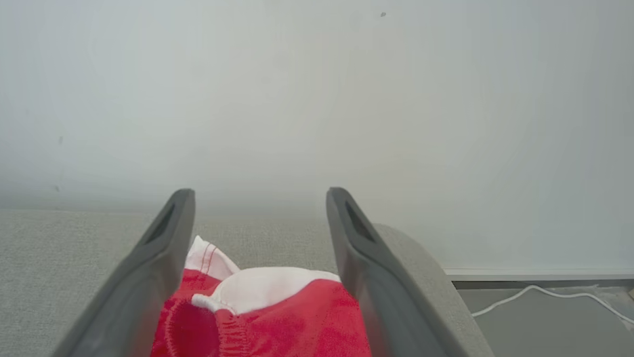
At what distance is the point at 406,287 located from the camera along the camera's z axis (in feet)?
0.24

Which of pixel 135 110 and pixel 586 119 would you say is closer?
pixel 135 110

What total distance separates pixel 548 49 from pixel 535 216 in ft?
0.91

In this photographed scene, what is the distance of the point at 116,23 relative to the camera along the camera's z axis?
0.973 feet

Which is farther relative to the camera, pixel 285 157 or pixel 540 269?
pixel 540 269

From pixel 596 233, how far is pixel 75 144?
82.3 cm

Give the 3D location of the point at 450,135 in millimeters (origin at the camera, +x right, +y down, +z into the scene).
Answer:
(190, -62, 503)

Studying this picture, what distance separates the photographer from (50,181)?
397 millimetres

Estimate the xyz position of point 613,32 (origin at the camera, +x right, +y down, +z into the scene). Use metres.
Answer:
(0.389, -0.191, 0.461)

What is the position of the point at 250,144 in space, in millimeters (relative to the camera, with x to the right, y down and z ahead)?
(-90, -45, 443)

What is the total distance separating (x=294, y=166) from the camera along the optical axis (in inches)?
19.15

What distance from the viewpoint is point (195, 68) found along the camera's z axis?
350mm

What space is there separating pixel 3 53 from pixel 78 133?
0.366 feet

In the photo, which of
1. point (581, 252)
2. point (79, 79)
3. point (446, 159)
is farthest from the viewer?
point (581, 252)

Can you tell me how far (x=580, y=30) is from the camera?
0.44 m

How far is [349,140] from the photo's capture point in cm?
47.8

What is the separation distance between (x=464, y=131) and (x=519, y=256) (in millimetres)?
294

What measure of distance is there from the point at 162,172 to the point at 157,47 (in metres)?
0.18

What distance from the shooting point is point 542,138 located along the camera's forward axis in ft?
1.75

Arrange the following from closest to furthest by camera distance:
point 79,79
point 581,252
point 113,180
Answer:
point 79,79 < point 113,180 < point 581,252

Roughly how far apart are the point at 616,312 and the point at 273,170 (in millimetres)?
644

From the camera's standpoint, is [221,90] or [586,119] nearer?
[221,90]

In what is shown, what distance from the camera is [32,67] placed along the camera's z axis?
0.30 meters
